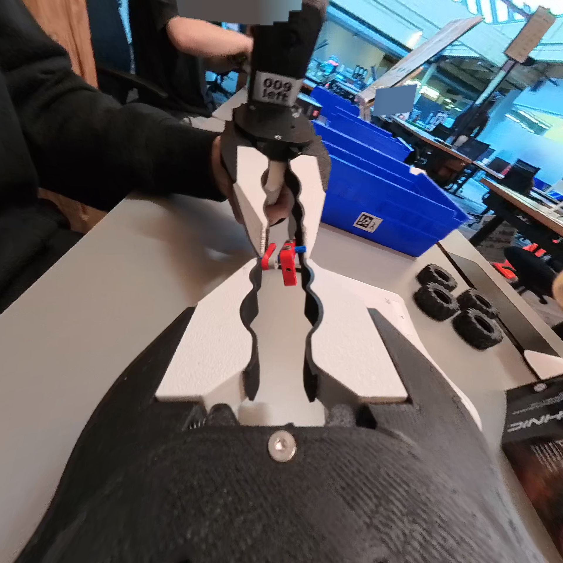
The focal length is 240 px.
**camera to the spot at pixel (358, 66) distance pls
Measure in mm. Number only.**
4920

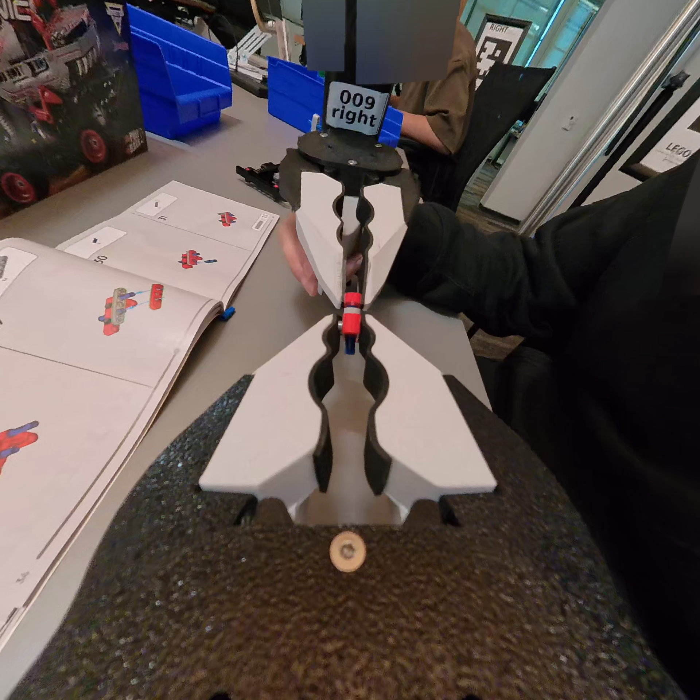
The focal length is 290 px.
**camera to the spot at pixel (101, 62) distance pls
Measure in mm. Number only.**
277

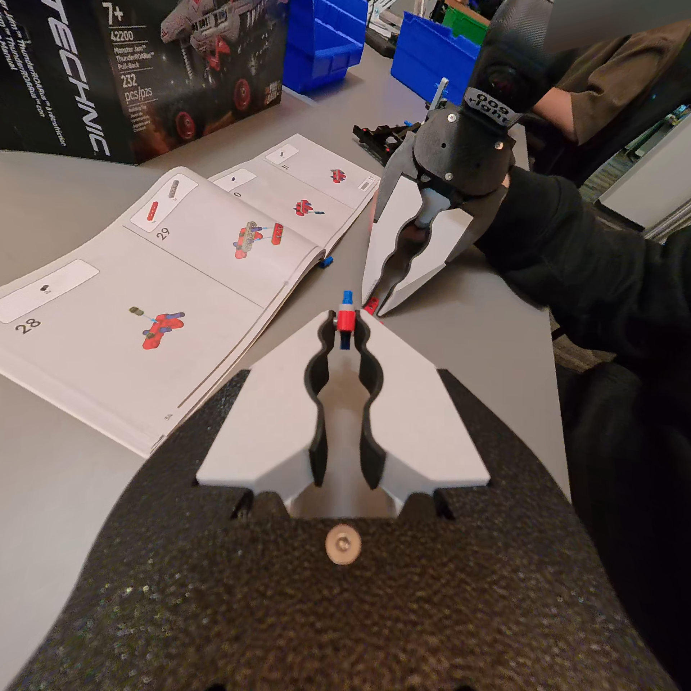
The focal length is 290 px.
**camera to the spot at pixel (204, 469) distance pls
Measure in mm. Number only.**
66

